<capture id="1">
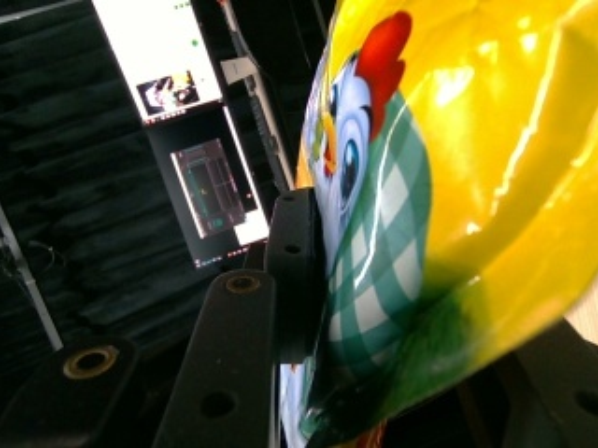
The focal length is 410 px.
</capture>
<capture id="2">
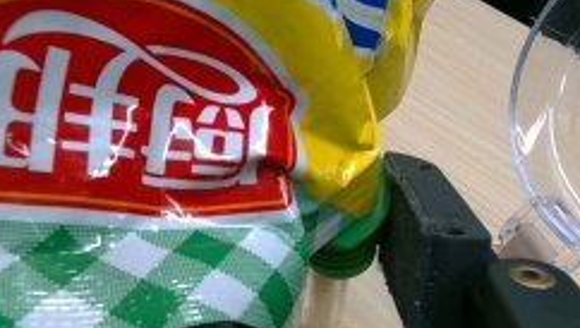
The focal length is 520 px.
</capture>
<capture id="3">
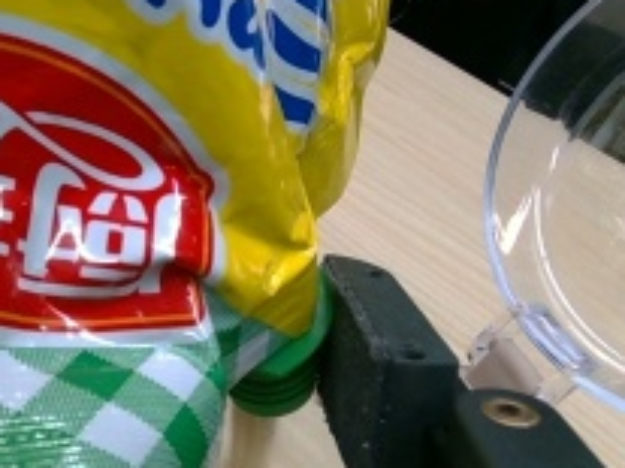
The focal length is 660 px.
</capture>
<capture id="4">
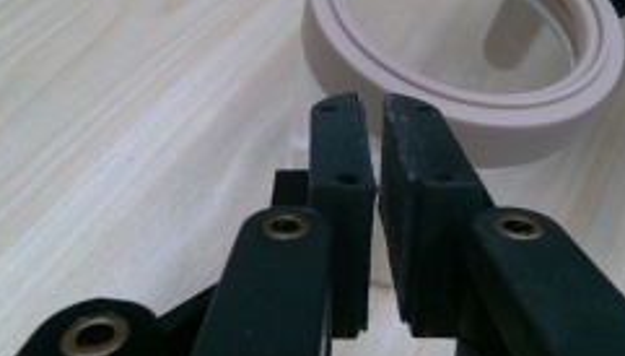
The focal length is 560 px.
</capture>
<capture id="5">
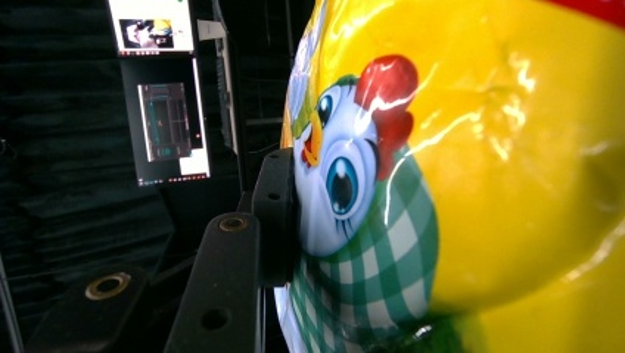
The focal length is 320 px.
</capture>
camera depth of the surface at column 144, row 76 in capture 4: 23 cm
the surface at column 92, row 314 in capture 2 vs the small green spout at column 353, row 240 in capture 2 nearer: the surface at column 92, row 314 in capture 2
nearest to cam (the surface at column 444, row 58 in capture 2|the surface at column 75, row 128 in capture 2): the surface at column 75, row 128 in capture 2
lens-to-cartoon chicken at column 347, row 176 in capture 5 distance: 7 cm
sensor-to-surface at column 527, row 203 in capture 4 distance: 22 cm
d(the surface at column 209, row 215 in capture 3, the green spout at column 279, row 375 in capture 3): 3 cm
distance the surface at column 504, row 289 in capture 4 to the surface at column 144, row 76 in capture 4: 20 cm
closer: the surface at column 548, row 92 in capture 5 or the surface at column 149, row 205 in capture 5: the surface at column 548, row 92 in capture 5
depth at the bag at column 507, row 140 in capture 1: 5 cm
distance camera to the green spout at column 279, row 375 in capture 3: 9 cm
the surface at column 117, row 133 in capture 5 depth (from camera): 223 cm
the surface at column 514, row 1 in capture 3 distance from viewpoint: 203 cm
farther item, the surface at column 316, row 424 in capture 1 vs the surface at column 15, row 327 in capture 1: the surface at column 15, row 327 in capture 1
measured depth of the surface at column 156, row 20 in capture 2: 7 cm
